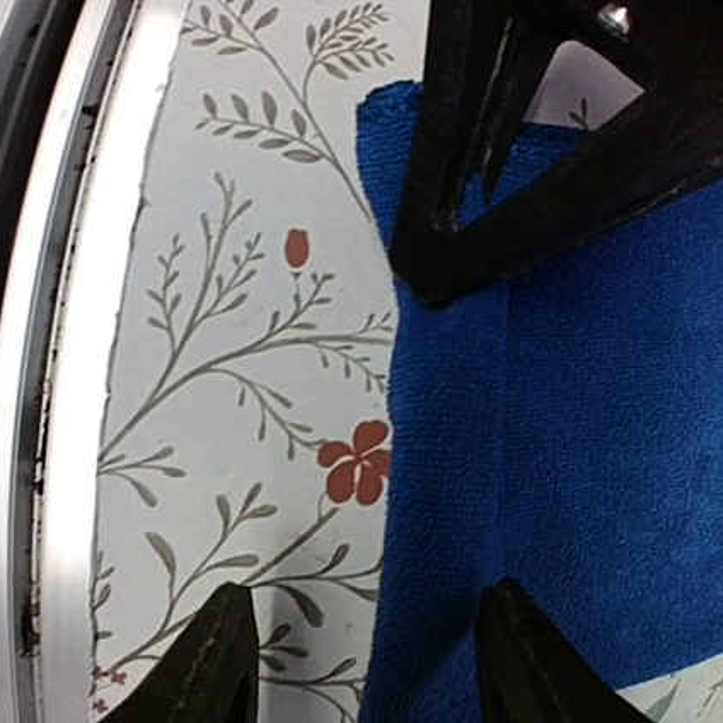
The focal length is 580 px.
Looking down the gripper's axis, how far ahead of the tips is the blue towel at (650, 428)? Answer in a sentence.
Along where the gripper points, the separation between its tips and the blue towel at (650, 428) is 4.3cm.
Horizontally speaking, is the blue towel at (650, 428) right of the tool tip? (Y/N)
Y.
